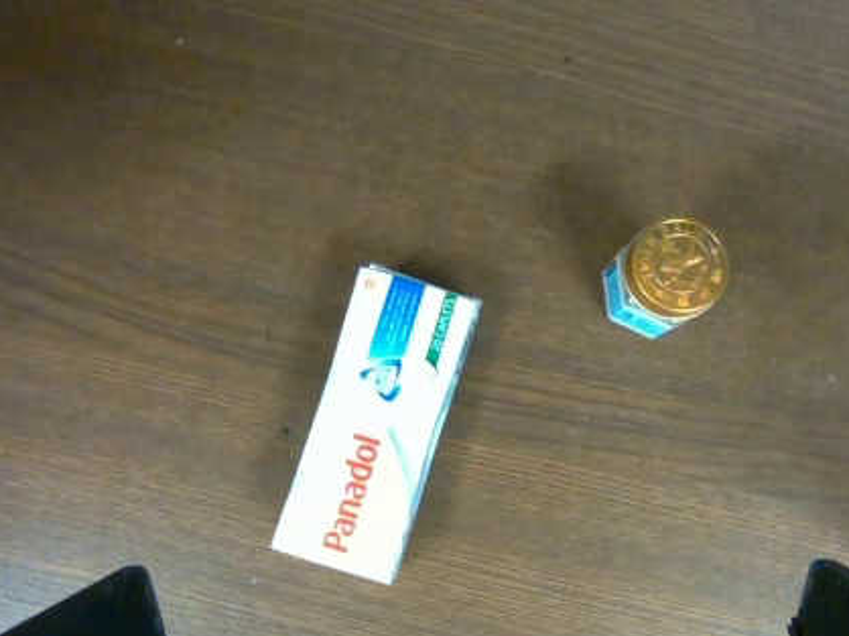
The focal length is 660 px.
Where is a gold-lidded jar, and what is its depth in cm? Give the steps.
Location: (671, 271)
Opposite edges: (642, 233), (686, 320)
Size in the image = sqrt((686 - 642)^2 + (320 - 233)^2) = 97 px
Physical size ≈ 3.8 cm
Distance = focal length * physical size / size in the image = 660 * 3.8 / 97 = 25.9 cm
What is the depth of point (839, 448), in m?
0.30
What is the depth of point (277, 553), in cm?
28.6
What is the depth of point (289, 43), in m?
0.31
